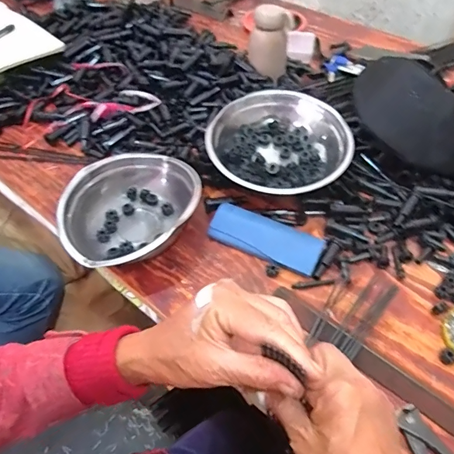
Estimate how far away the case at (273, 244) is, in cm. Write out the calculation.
Endpoints: (212, 217), (319, 260)
True size ≈ 16.6 cm
Size in the image = √((319 − 212)² + (260 − 217)²) = 115 px
Focal length ≈ 420 px
Depth = focal length × true size / size in the image = 420 × 16.6 / 115 = 60.6 cm
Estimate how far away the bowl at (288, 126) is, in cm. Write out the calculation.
Endpoints: (204, 142), (354, 142)
True size ≈ 24.3 cm
Size in the image = 354 − 204 = 150 px
Depth = focal length × true size / size in the image = 420 × 24.3 / 150 = 68.0 cm
